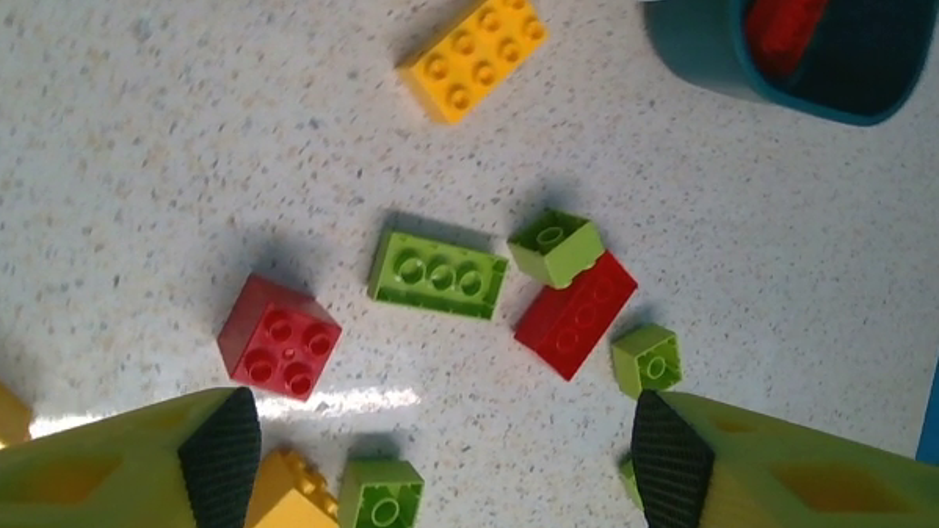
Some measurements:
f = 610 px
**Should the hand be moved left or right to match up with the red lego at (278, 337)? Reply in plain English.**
Left, as far as I can tell.

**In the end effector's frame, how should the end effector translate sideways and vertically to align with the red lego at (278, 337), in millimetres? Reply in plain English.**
To line the gripper up with the red lego at (278, 337) in its own frame, it should move 61 mm to the left and 73 mm down.

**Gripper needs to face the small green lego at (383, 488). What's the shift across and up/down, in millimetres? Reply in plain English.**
It needs 28 mm to the left and 172 mm down.

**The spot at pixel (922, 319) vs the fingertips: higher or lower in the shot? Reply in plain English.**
In the shot, the spot at pixel (922, 319) appears higher than the fingertips.

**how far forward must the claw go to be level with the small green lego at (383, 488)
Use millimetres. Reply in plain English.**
Close to 119 mm.

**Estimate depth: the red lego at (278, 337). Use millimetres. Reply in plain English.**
I'd say 221 mm.

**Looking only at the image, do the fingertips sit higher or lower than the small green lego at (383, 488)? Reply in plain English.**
In the image, the fingertips appear higher than the small green lego at (383, 488).

